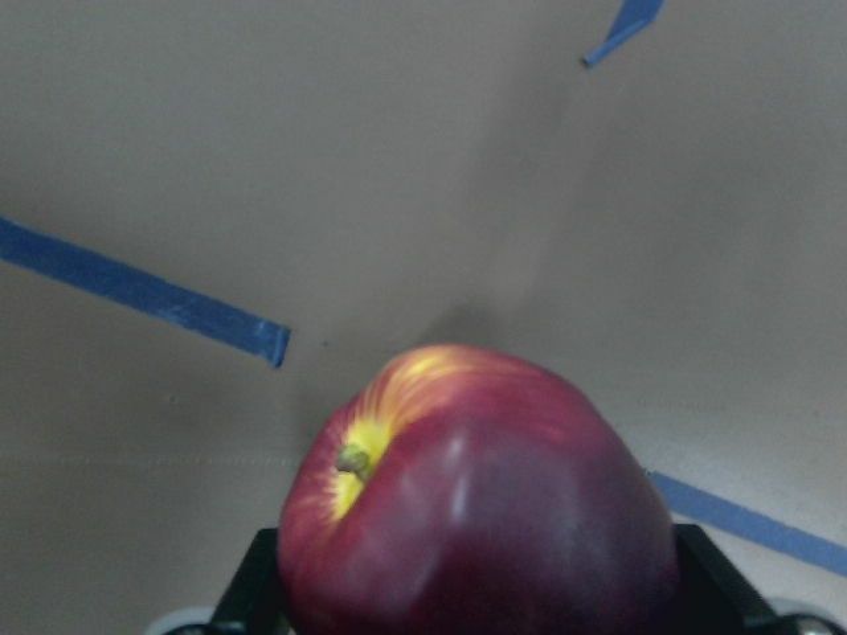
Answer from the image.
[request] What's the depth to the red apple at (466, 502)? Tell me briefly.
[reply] 113 mm, roughly.
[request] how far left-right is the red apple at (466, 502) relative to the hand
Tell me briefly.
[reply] Looks like 5 mm to the left.
